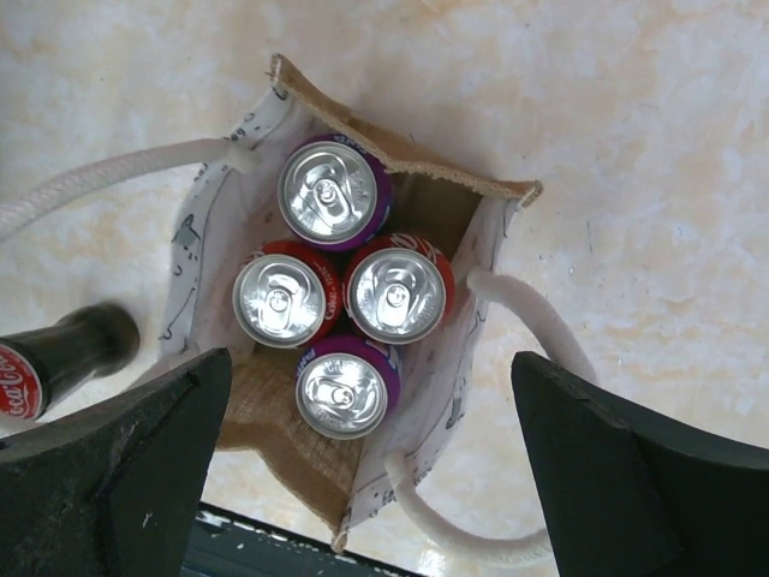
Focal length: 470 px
Is the pointing axis of your fingers within 2 centimeters of the purple can near 333,194?
Answer:
nope
Relative to the gripper, is the red can near 285,298 on the left?
Answer:
yep
From the tips of the fingers, how far forward along the approach axis is the purple can near 333,194, in centimetres? Digits only.
Answer:
12.1
After going 7 centimeters forward, am I still short of the red can near 285,298?
Answer:
yep
